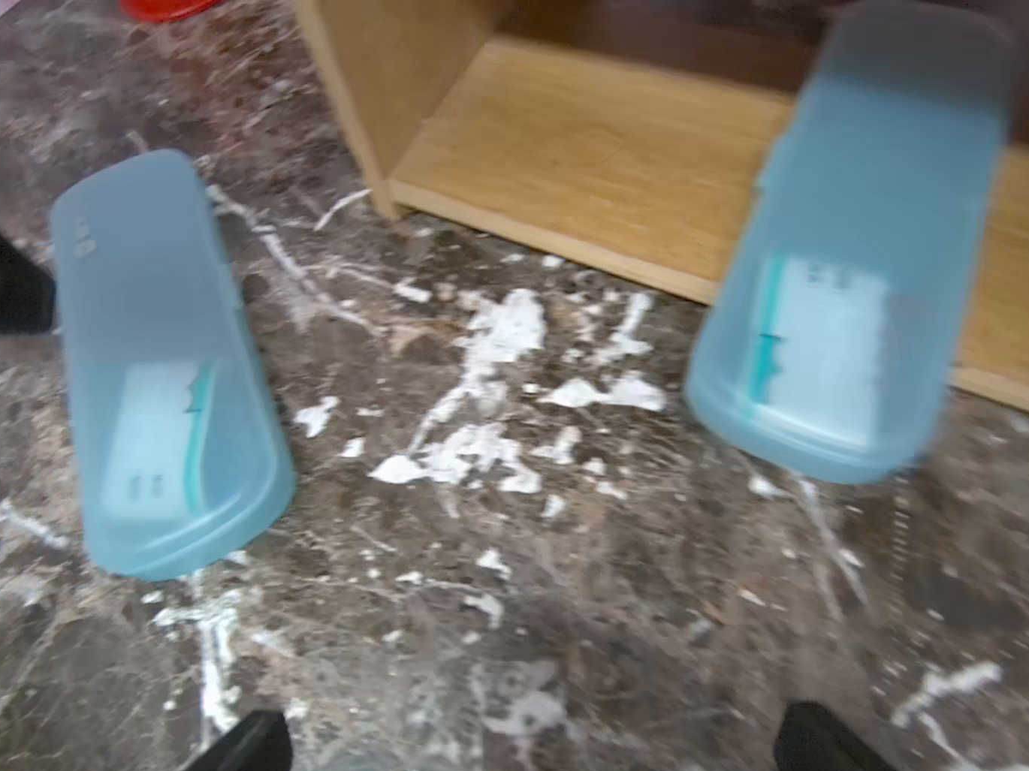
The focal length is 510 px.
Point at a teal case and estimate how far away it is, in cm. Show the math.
Location: (181, 452)
Endpoints: (68, 393), (252, 338)
Apparent size = √((252 − 68)² + (393 − 338)²) = 192 px
Physical size ≈ 7.9 cm
Distance from the camera = focal length × physical size / apparent size = 510 × 7.9 / 192 = 21.0 cm
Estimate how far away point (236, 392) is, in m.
0.210
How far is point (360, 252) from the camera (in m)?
0.253
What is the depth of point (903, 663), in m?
0.164
